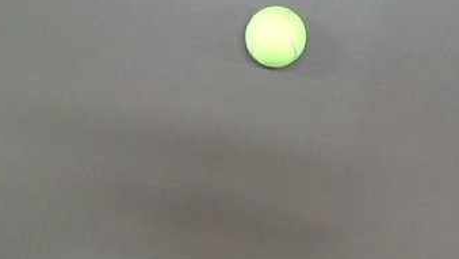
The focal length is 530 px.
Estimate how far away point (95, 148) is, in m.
0.636
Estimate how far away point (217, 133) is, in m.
0.636
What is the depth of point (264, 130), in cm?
63.6
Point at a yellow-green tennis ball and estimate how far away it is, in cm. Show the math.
Pixel: (276, 29)
Opposite edges: (275, 6), (275, 67)
Size in the image = 67 − 6 = 61 px
Actual size ≈ 6.5 cm
Distance from the camera = focal length × actual size / size in the image = 530 × 6.5 / 61 = 56.5 cm
